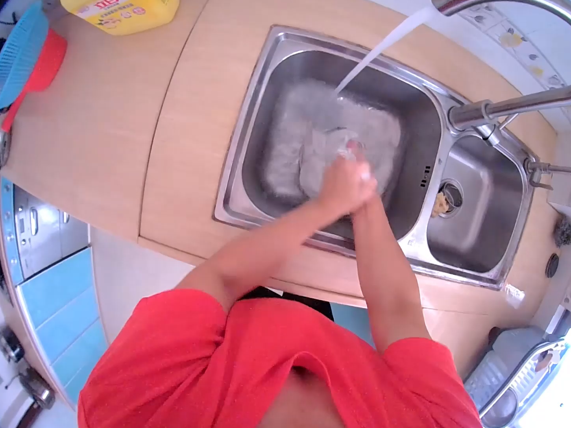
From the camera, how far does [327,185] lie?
0.38 m

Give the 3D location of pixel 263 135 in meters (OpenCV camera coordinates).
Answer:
(-0.051, -0.176, 0.520)

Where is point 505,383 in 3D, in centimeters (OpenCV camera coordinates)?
(51.8, 40.7, 27.3)

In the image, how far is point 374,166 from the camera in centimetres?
55.0

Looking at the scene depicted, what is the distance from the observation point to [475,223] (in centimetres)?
52.7

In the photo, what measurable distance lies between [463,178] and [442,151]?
0.28 metres

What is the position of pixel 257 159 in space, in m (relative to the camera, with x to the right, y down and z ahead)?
(-0.063, -0.121, 0.525)

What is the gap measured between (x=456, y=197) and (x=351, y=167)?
0.45 meters

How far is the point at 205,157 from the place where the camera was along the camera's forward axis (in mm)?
399

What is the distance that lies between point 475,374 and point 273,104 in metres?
0.89

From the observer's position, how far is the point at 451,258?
0.53m

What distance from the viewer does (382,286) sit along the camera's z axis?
31.5 cm

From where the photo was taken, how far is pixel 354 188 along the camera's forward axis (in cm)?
35.9

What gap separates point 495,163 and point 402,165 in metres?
0.32

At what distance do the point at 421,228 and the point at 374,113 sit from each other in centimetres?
29.3

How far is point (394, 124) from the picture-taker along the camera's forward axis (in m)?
0.51

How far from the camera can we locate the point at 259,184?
0.53 metres
